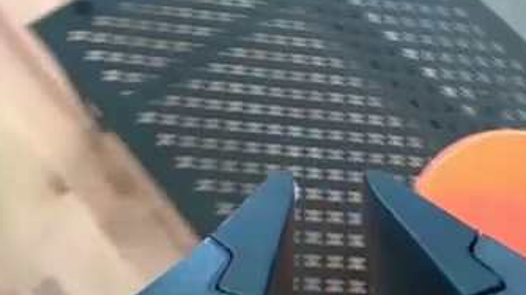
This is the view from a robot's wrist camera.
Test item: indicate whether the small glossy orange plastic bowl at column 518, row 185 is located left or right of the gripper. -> right
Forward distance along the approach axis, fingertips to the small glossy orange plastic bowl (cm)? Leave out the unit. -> 12.3
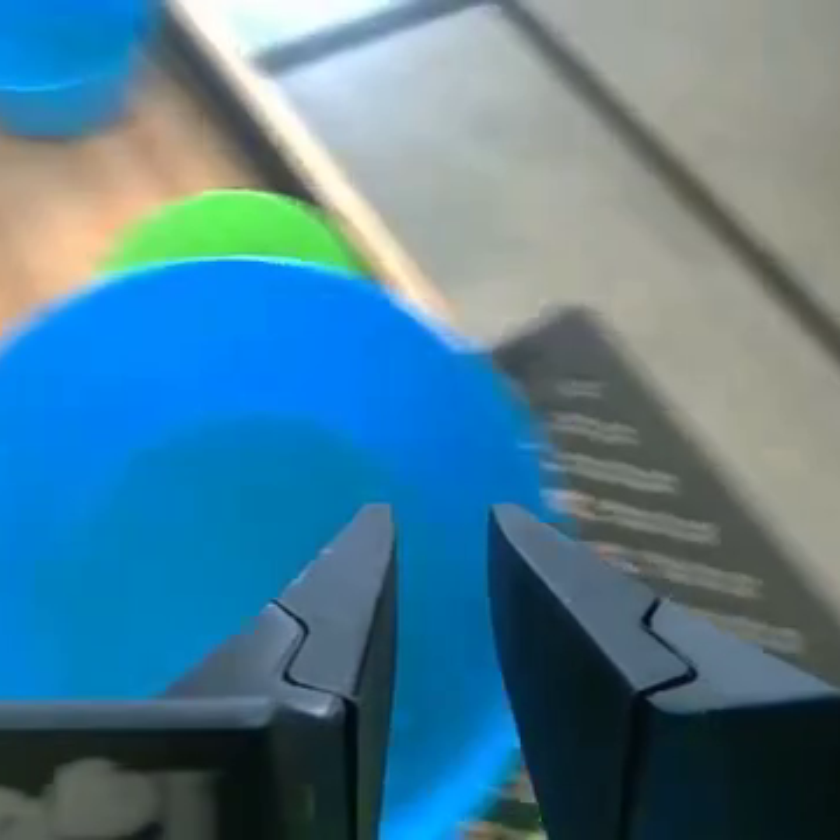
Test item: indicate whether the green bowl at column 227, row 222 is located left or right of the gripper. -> left
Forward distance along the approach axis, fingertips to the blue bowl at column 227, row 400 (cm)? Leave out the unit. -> 5.8
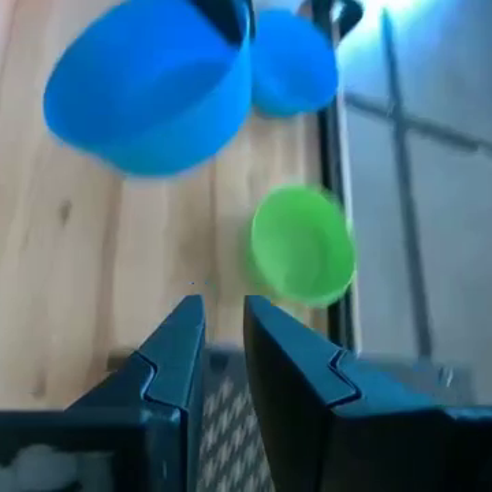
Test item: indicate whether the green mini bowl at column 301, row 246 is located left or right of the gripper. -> right
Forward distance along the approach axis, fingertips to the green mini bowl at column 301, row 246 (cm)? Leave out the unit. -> 34.4
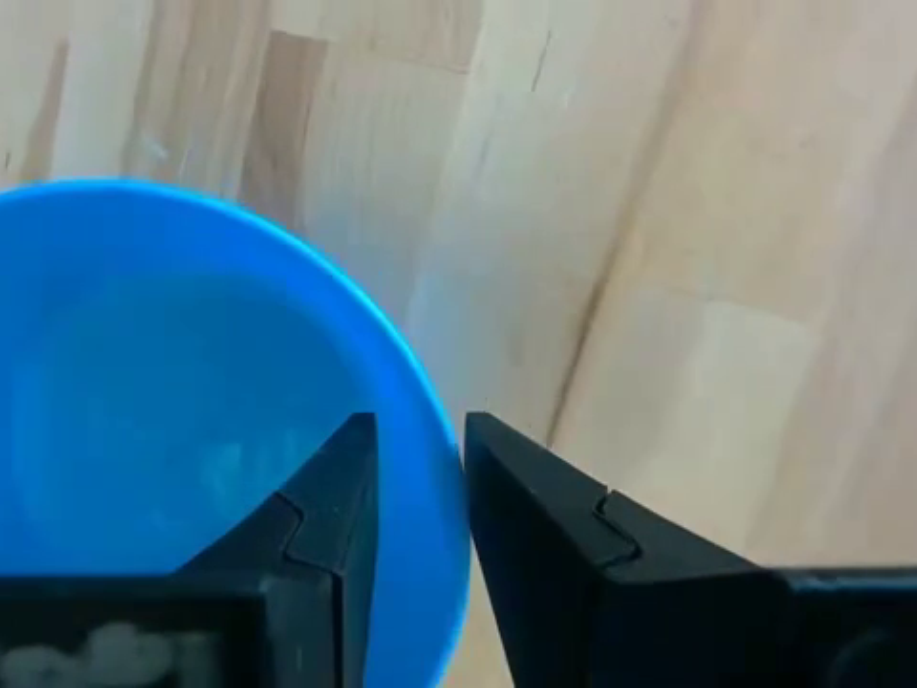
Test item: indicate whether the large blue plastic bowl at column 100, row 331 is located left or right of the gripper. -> left
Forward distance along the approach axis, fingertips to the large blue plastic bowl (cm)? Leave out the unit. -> 3.4
